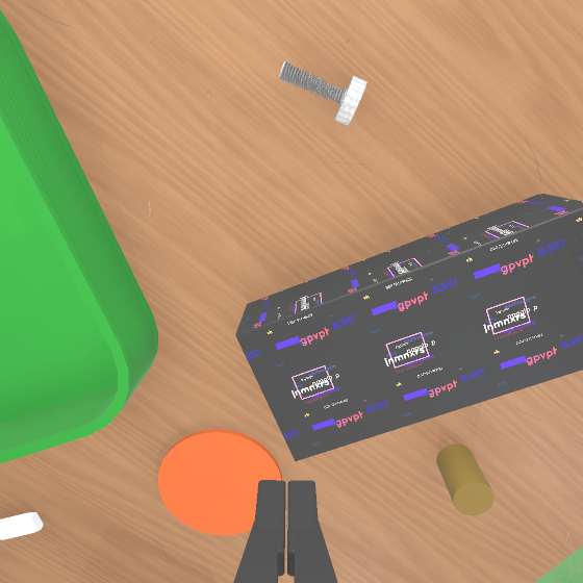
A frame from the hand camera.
[request] From this vantage point, how far off is the cylinder at (464, 480)?
[reply] 0.293 m.
[request] Range to the USB stick at (20, 525)?
[reply] 0.351 m.
[request] From this vantage point, how far off is the coaster at (216, 480)?
[reply] 0.338 m.
[request] Which of these two is further from the camera: the spot at pixel (524, 247), the spot at pixel (33, 561)?
[reply] The spot at pixel (33, 561).
[request] How much is the distance from the USB stick at (20, 525) to the box at (423, 327)?
[reply] 0.338 m.
[request] Tell me the distance between the coaster at (216, 480) and the cylinder at (464, 480).
[reply] 0.173 m.
[request] Camera-to-bolt at (330, 92) range?
[reply] 0.246 m.
